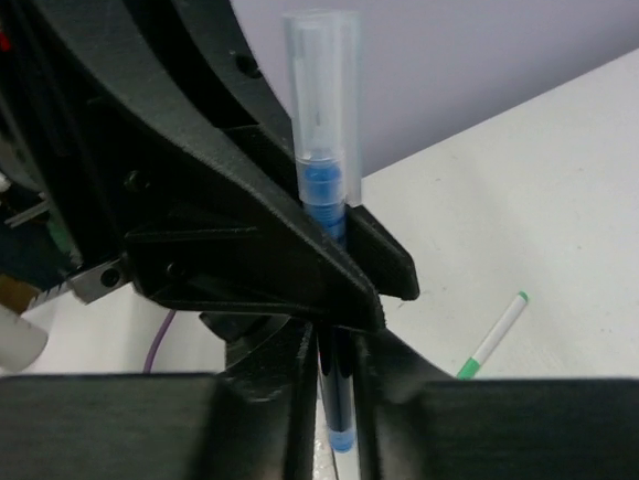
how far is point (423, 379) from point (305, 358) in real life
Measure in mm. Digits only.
26
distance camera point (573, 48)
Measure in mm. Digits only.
652
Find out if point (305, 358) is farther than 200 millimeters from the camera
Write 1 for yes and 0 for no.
0
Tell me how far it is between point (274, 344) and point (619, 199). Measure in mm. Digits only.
524
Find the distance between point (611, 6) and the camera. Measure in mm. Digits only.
617
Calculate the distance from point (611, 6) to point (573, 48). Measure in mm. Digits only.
71
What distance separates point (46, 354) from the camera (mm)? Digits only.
761
